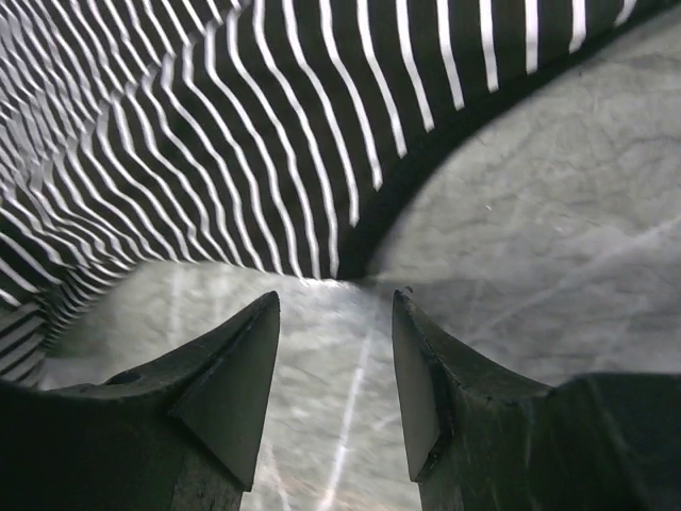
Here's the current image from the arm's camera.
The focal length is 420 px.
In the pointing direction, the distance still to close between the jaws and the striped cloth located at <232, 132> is 0.064 m.
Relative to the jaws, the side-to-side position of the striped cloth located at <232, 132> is 0.042 m to the left.
